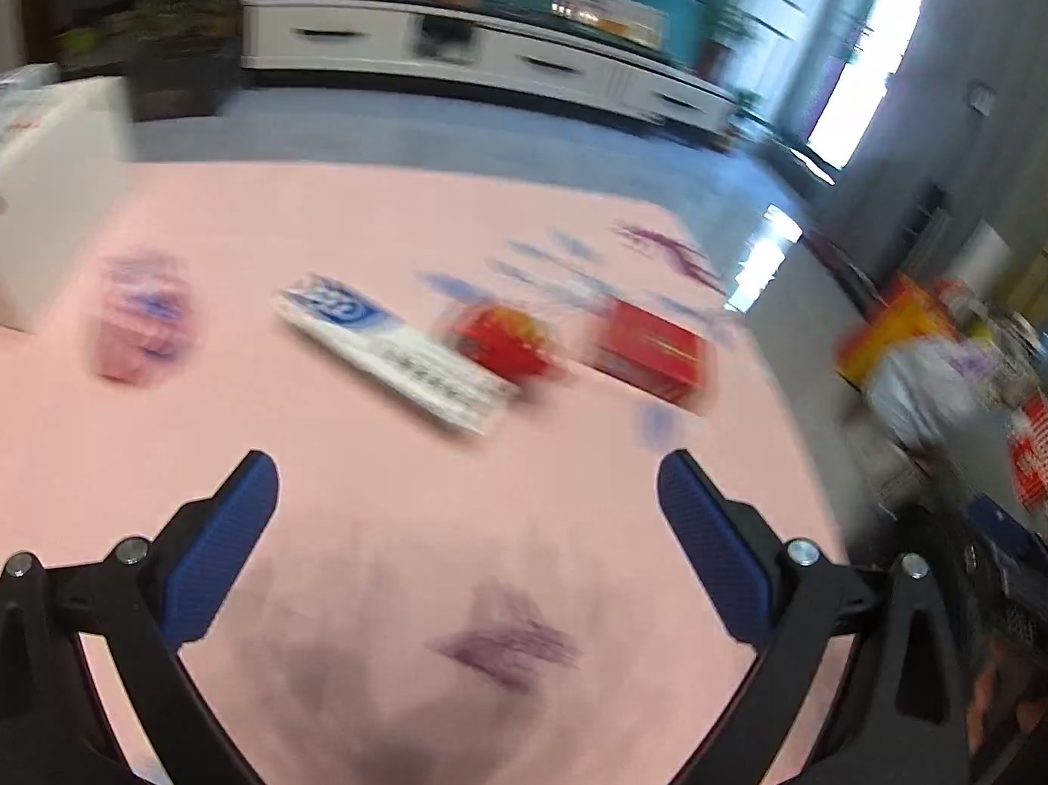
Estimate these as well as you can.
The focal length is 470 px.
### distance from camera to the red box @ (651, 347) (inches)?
12.1 in

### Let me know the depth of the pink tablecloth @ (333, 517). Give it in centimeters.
21.2 cm

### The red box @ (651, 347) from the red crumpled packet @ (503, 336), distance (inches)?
4.7 in

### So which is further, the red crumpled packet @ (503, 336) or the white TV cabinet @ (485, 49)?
the white TV cabinet

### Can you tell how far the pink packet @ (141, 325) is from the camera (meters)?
0.223 m

